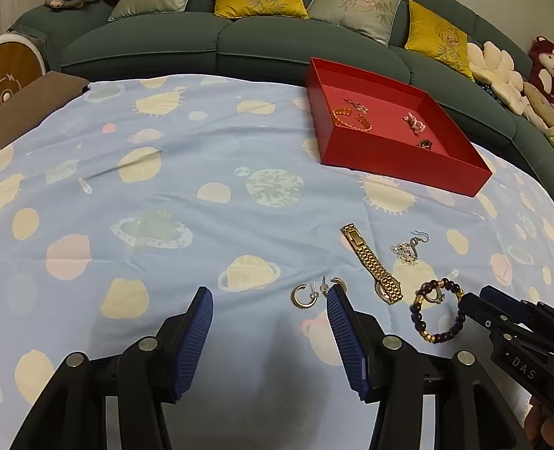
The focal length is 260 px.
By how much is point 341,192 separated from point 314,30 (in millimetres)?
896

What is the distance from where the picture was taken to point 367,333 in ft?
0.28

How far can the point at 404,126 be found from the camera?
379mm

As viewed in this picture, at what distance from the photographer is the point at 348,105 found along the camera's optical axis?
381mm

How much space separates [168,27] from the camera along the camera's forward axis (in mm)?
697

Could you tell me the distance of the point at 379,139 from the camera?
24.0 centimetres

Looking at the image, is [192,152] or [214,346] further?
[192,152]

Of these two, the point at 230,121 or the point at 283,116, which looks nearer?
the point at 230,121

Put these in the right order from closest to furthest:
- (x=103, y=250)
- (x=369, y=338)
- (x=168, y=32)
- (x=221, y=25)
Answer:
(x=369, y=338) < (x=103, y=250) < (x=168, y=32) < (x=221, y=25)

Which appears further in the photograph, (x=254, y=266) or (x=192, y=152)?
(x=192, y=152)

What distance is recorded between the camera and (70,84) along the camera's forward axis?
311 mm

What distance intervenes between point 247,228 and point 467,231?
0.25 meters

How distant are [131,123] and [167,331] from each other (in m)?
0.29

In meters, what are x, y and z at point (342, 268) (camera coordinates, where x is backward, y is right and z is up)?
(-0.198, 0.051, -0.033)

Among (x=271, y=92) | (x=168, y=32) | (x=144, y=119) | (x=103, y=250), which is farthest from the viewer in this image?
(x=168, y=32)

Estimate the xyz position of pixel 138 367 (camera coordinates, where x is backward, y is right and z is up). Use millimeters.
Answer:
(-61, -40, -42)

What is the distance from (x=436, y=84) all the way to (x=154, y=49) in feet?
3.45

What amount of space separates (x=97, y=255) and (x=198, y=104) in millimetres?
239

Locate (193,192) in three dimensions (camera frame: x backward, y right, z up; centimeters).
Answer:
(-22.1, -7.3, 2.8)

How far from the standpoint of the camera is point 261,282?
0.18m

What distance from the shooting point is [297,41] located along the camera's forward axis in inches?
28.76

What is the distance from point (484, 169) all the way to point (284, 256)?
30.8 cm

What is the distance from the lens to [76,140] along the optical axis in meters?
0.24
